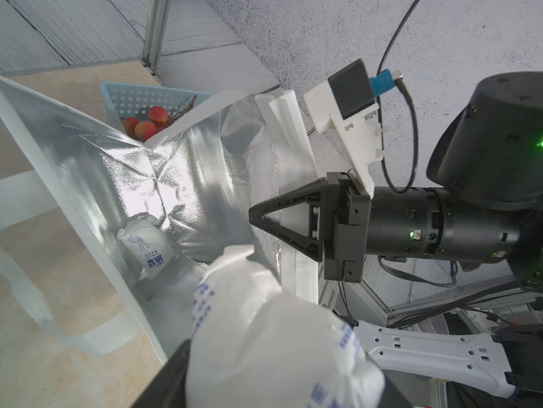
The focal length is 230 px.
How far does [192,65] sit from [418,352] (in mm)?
760

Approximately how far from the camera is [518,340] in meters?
0.304

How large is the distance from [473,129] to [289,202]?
125mm

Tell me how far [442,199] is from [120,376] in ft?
1.410

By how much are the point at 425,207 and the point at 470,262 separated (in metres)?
0.063

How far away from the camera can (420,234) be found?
17.6cm

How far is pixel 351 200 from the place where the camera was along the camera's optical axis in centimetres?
15.8

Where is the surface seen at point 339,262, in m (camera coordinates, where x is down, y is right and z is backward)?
(0.041, 0.050, -0.170)

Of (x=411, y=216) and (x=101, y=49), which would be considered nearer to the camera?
(x=411, y=216)

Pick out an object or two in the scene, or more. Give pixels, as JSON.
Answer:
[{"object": "delivery bag", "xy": [175, 169]}]

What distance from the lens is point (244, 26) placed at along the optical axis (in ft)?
1.774

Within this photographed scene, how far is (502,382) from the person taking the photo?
28.9 cm

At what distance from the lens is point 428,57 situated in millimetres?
459

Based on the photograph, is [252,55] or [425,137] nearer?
[425,137]

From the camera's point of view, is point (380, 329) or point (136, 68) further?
point (136, 68)

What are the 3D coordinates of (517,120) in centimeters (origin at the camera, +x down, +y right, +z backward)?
(-4.0, 12.4, -12.2)

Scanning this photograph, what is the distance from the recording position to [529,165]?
0.132 metres

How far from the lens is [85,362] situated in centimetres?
28.6
